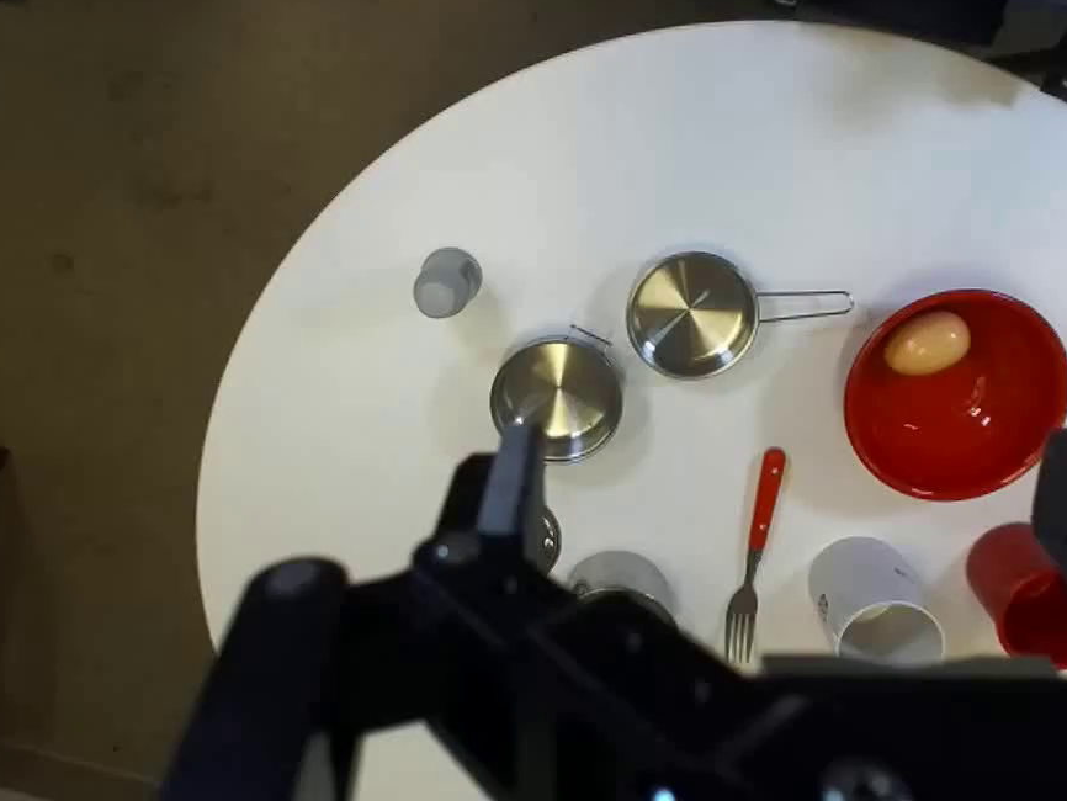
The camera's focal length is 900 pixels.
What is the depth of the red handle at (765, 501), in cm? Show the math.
Actual size: about 9.0 cm
Endpoints: (755, 549), (777, 447)
Size in pixels = sqrt((777 - 755)^2 + (549 - 447)^2) = 104 px
Depth = focal length * actual size / size in pixels = 900 * 9.0 / 104 = 77.9 cm
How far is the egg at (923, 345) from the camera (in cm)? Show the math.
Actual size: about 6.3 cm
Endpoints: (887, 364), (965, 325)
Size in pixels = sqrt((965 - 887)^2 + (364 - 325)^2) = 87 px
Depth = focal length * actual size / size in pixels = 900 * 6.3 / 87 = 65.2 cm
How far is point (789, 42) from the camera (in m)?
0.650
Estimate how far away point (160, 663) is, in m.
1.730
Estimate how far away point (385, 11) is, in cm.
137.3
